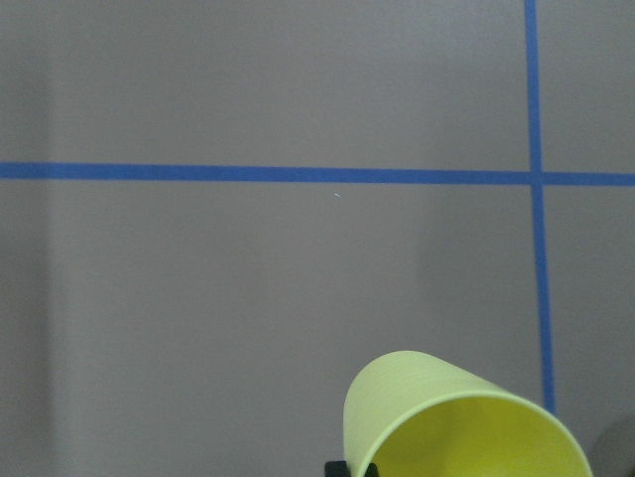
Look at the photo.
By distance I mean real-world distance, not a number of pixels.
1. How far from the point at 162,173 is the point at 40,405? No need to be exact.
Approximately 16 centimetres.
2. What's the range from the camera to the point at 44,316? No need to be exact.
29 centimetres, roughly.
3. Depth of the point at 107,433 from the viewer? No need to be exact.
About 29 centimetres from the camera.
